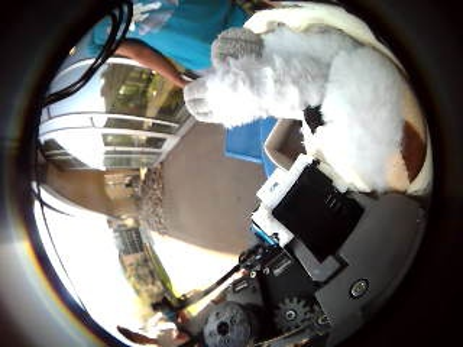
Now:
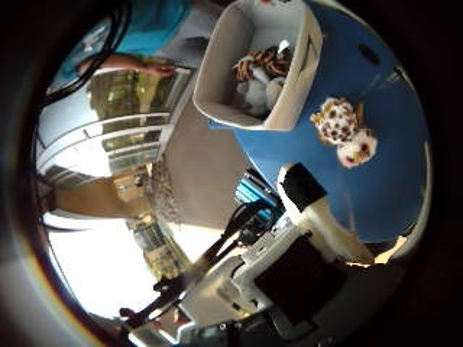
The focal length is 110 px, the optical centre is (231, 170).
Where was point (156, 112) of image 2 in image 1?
[164, 120]
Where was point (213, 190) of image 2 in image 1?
[209, 210]
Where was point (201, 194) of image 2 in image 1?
[195, 211]
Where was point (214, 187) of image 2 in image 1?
[211, 207]
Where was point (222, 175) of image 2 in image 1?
[221, 198]
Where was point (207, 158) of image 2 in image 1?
[209, 178]
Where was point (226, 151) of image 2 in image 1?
[231, 175]
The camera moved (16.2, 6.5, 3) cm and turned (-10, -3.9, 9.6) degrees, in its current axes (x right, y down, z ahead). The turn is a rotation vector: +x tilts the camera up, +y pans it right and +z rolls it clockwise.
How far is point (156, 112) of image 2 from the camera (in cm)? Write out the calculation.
Same point in image 1: (164, 120)
Lens distortion: too large to triangulate
Depth ≈ 186.6 cm
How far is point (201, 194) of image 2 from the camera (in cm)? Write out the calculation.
Same point in image 1: (195, 211)
Lens distortion: small
With the camera's turn undone = (195, 211) rotated by (10, 3.9, -9.6) degrees = (210, 194)
Shift in x = 210 - 201 = 9 px, too small to triangulate
Depth ≈ 239.3 cm
